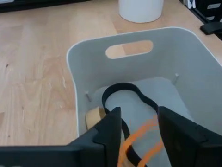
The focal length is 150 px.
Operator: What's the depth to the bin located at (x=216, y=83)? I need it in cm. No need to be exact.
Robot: 13 cm.
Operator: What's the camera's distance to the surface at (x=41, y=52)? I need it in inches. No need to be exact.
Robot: 11 in.
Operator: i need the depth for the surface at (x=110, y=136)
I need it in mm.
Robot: 67 mm.
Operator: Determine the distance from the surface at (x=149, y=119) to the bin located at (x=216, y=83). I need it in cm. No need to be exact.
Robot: 8 cm.
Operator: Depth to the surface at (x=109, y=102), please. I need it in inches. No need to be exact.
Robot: 8 in.
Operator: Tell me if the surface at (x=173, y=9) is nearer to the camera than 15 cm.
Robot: No.
